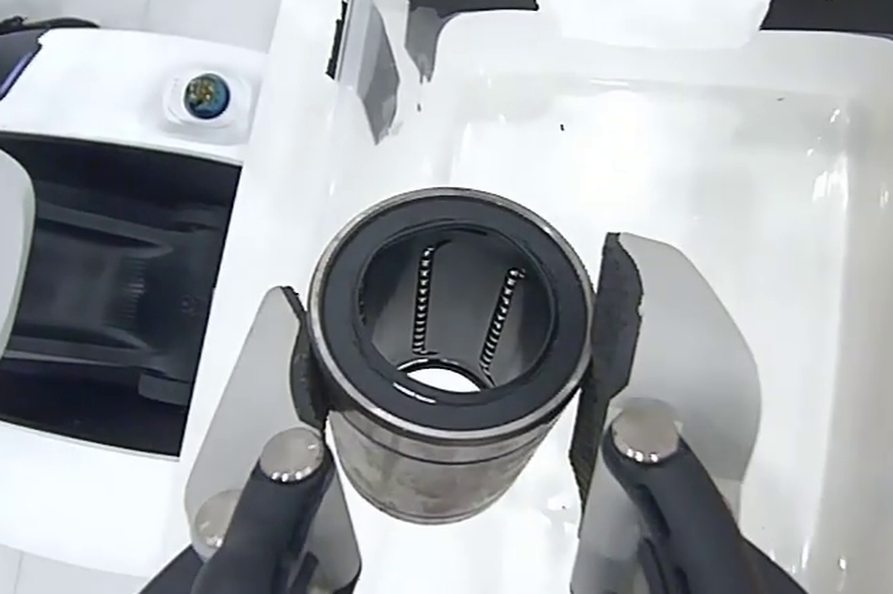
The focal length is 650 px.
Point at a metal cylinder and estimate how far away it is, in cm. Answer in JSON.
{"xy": [449, 278], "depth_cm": 13.1}
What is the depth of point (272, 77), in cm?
32.0
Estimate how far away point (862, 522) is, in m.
0.24
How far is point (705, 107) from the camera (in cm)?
27.8
